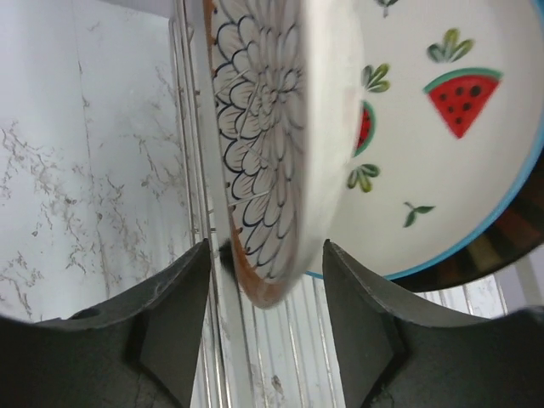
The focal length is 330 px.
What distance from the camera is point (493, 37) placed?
165 mm

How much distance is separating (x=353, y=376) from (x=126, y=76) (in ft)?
0.84

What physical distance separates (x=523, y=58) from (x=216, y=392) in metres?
0.27

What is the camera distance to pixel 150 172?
0.809 ft

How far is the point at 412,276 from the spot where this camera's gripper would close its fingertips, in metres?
0.09

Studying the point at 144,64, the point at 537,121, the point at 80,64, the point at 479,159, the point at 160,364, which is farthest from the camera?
the point at 144,64

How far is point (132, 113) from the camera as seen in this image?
0.25 metres

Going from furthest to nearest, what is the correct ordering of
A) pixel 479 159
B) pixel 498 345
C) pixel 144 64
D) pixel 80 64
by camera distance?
pixel 144 64 → pixel 80 64 → pixel 479 159 → pixel 498 345

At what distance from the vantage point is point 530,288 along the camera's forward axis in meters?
0.31

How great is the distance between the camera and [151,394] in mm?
77

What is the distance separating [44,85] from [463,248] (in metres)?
0.28

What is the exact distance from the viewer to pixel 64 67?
23.1 cm

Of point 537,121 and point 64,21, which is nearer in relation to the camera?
point 537,121

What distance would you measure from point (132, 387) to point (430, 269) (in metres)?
0.16

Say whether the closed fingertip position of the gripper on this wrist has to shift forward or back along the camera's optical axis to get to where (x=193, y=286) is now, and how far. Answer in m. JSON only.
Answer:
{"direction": "back", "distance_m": 0.034}

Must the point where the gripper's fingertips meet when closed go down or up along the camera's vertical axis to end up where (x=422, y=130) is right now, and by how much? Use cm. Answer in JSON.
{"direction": "up", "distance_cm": 6.3}

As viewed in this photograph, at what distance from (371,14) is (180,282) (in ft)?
0.66

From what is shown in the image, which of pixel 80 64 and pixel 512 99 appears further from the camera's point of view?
pixel 80 64

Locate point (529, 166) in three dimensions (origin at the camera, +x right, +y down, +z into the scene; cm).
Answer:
(11.5, -1.7, 14.6)

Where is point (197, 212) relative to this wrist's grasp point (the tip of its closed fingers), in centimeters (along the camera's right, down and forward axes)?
(-5.5, -1.4, 11.0)

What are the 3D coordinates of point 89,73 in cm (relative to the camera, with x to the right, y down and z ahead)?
(-13.2, -9.6, 24.0)

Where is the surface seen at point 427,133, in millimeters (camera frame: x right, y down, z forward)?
(89, -41, 187)

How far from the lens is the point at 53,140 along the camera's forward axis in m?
0.22

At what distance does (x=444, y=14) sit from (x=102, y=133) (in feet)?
0.75

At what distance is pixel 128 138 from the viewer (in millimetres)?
244

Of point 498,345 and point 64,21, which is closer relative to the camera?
point 498,345

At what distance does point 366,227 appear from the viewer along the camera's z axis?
8.09 inches
